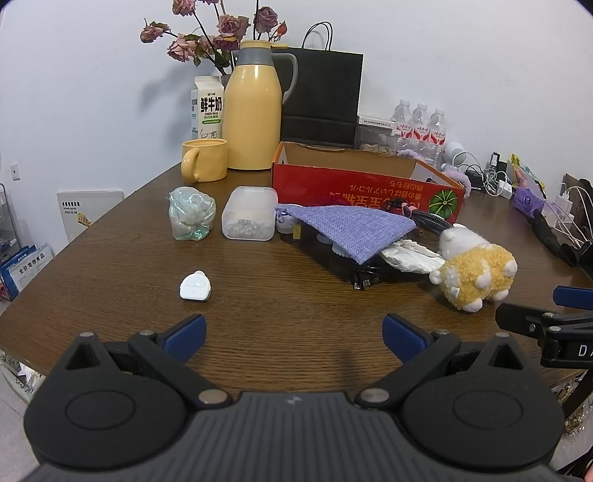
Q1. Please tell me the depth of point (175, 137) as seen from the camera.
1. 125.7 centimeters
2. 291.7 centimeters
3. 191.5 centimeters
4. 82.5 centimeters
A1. 4.

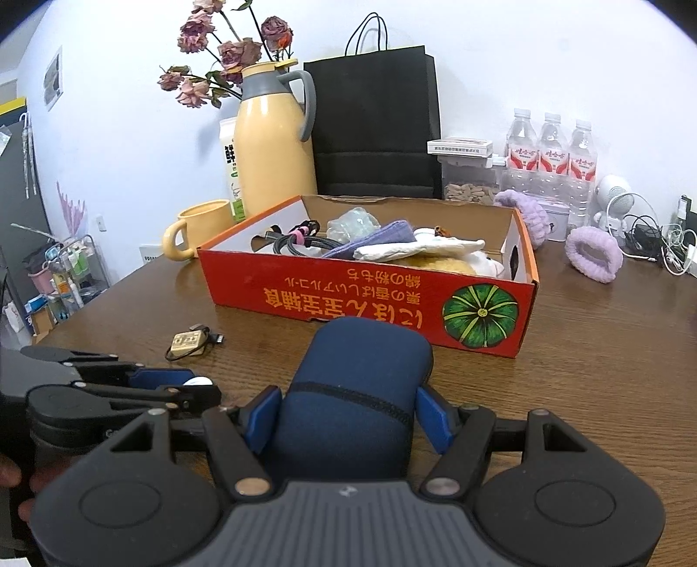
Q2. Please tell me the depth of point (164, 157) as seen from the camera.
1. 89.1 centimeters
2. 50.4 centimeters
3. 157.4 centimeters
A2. 1.

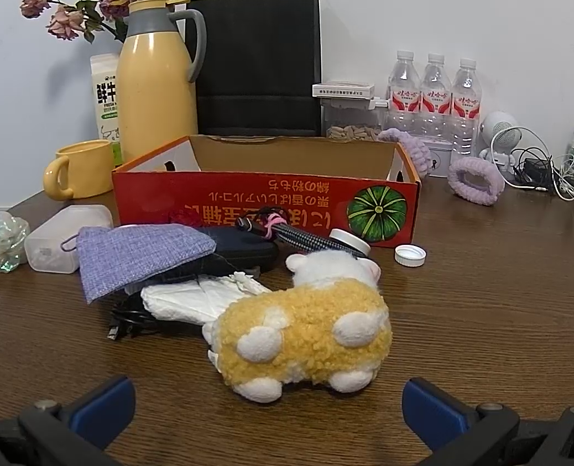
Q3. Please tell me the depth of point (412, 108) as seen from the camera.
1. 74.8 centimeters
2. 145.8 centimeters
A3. 1.

